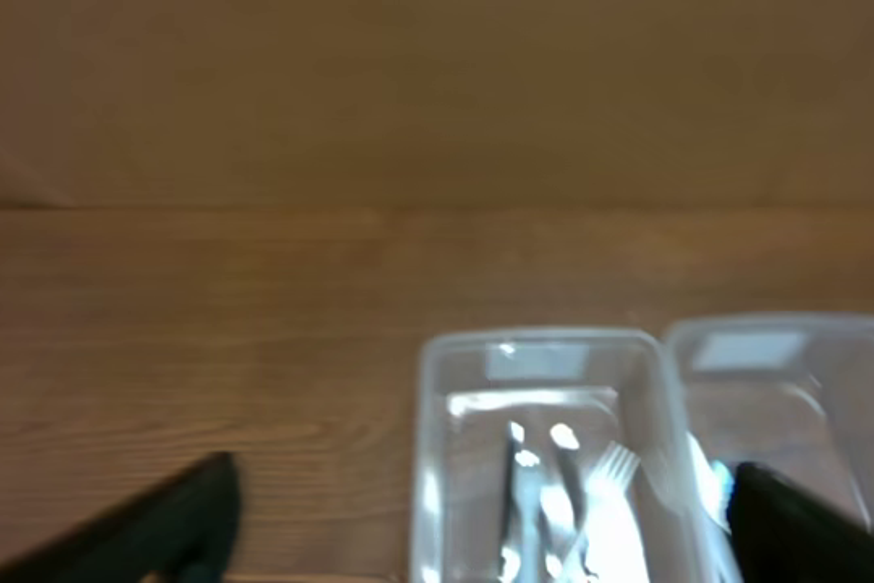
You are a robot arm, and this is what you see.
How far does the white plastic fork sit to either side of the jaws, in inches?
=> 4.1 right
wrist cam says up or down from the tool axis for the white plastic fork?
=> down
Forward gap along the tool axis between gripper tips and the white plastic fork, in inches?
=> 10.3
